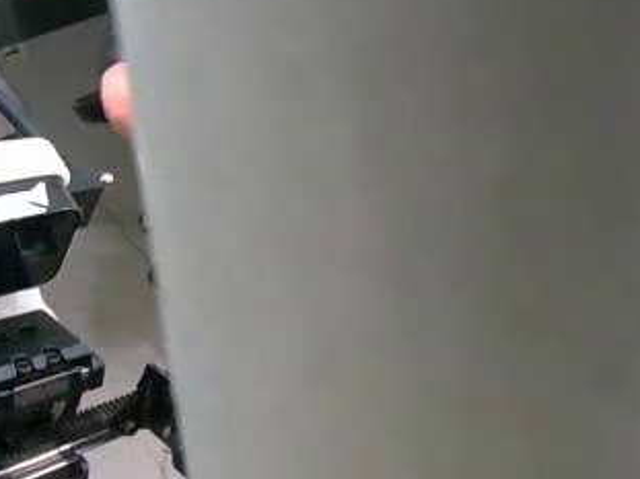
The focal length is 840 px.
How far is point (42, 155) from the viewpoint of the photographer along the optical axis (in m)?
0.246

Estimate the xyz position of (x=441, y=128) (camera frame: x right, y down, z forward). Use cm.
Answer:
(0.6, -0.6, 4.3)

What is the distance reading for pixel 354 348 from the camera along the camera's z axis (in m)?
0.047

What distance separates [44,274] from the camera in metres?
0.254

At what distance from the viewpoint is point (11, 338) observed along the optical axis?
9.98 inches

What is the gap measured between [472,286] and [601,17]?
0.015 m

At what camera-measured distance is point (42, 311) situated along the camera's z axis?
27.1 centimetres

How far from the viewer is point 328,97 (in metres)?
0.045

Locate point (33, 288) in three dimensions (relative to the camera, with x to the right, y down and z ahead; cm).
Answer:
(-9.0, 1.6, 26.9)

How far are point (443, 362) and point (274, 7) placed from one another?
0.021m

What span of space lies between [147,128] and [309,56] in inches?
0.56

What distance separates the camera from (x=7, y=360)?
24.5 centimetres

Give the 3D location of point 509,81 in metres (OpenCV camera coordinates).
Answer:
(0.009, -0.008, 0.041)

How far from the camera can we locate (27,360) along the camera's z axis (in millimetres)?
248

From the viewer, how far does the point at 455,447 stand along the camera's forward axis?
0.046 meters
